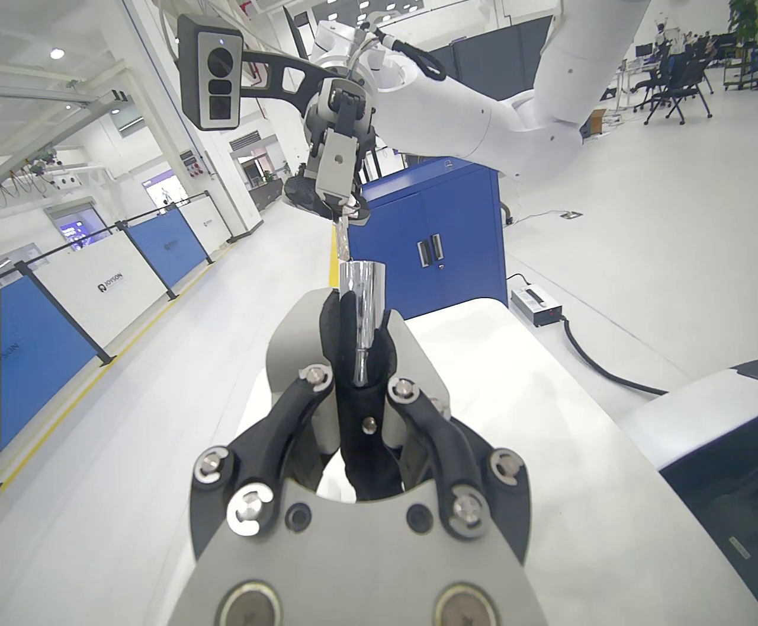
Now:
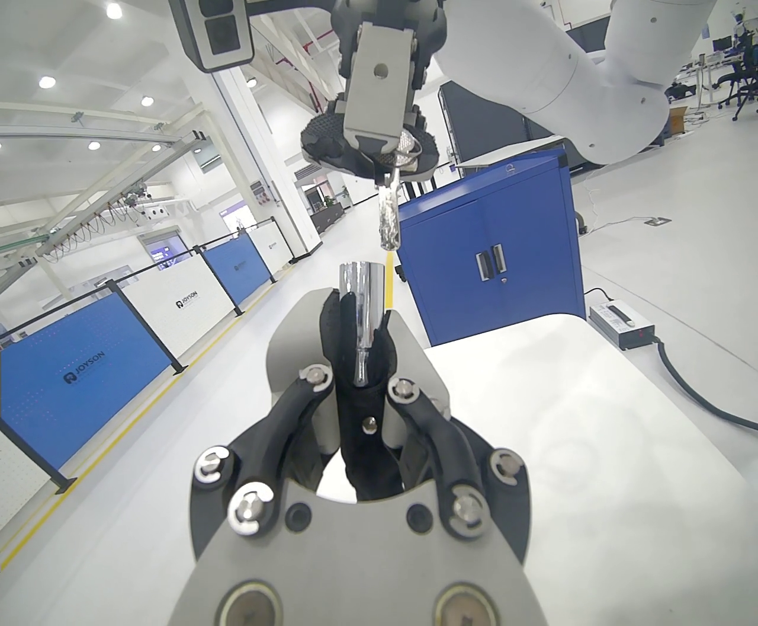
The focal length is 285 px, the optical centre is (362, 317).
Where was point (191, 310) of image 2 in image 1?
[116, 294]
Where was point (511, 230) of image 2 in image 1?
[448, 222]
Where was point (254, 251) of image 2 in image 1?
[186, 229]
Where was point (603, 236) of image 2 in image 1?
[525, 226]
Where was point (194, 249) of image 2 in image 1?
[116, 225]
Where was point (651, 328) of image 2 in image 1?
[559, 308]
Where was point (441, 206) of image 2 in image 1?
[386, 196]
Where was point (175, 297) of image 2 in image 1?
[96, 280]
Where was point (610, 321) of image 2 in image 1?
[527, 302]
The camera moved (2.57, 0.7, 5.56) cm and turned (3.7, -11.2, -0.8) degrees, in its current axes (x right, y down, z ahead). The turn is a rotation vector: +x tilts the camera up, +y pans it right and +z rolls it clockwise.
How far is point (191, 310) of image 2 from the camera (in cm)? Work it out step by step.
In image 1: (116, 294)
Lens distortion: too large to triangulate
Depth ≈ 351.8 cm
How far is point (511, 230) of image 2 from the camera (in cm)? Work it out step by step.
In image 1: (448, 222)
Lens distortion: small
Without the rotation = (448, 222) rotated by (-3.7, 11.2, 0.8) degrees = (512, 237)
Disparity in y = 237 - 230 = 7 px, too small to triangulate
Depth ≈ 97.8 cm
